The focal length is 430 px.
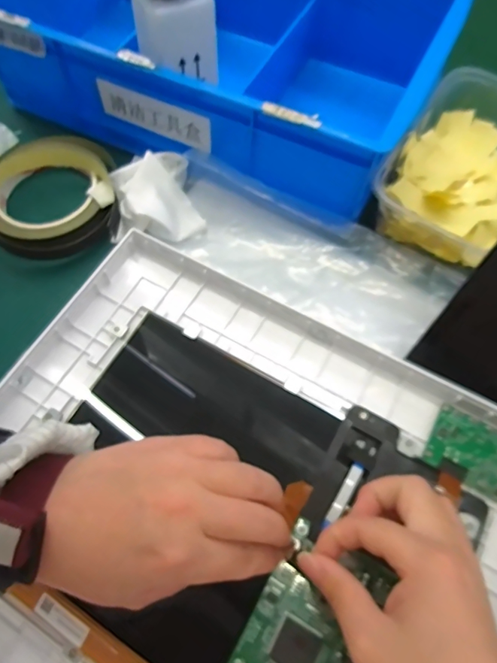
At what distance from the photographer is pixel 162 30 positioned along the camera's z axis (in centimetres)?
29.5

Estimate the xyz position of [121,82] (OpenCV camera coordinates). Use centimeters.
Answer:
(-9.4, -18.3, 31.8)

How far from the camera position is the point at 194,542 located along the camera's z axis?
175 mm

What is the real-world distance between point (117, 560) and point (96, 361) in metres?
0.14

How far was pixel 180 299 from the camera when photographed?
298mm

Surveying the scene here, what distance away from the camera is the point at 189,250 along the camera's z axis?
1.050 ft

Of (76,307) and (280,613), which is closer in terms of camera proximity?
(280,613)

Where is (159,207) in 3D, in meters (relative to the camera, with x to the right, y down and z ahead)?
(-0.065, -0.090, 0.312)

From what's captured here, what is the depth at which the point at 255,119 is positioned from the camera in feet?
0.95

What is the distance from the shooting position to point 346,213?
12.60 inches

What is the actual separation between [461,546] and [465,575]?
1.8 cm

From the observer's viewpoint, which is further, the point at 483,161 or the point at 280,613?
the point at 483,161

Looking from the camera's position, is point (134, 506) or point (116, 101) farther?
point (116, 101)

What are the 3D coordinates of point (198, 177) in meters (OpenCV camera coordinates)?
(-0.041, -0.125, 0.353)

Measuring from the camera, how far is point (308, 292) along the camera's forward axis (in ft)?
1.02

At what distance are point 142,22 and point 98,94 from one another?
2.57 inches

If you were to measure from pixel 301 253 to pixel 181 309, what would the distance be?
96 mm

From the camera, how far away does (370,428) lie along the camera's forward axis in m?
0.26

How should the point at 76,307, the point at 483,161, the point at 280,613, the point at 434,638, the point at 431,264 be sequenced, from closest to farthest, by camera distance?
the point at 434,638 < the point at 280,613 < the point at 76,307 < the point at 431,264 < the point at 483,161

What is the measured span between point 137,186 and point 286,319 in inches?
5.65

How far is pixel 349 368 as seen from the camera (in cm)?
28.3

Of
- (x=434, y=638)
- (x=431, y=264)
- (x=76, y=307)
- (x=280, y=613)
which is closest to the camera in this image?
(x=434, y=638)

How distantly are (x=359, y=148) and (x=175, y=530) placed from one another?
0.24 meters
